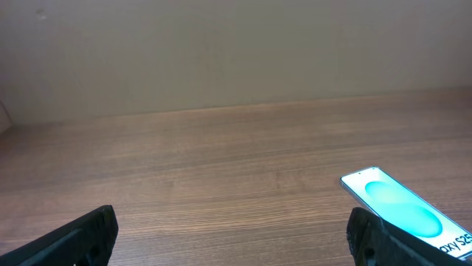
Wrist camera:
Project the fingertip-to-phone vector onto the approach axis: how long is it? (Unit: mm)
approx. 169 millimeters
how far sideways is the phone from the tool tip
(Unit: mm)
right 194 millimeters
